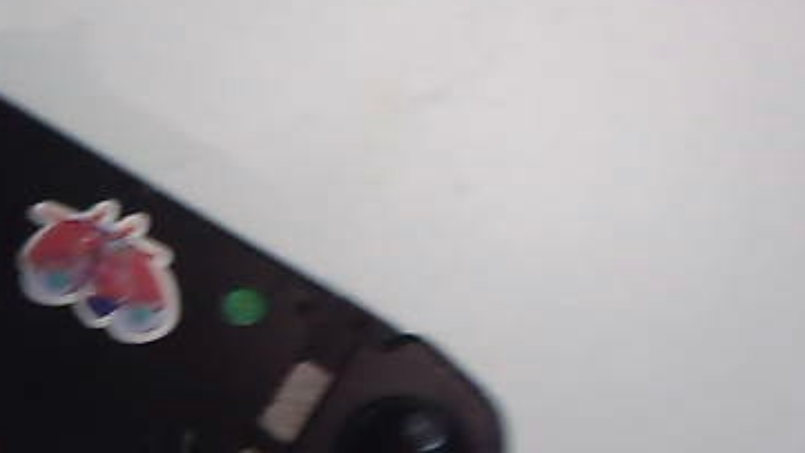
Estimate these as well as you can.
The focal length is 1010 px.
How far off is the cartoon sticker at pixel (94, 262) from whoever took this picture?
About 26.2 centimetres
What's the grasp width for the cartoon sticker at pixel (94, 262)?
About 3.0 centimetres
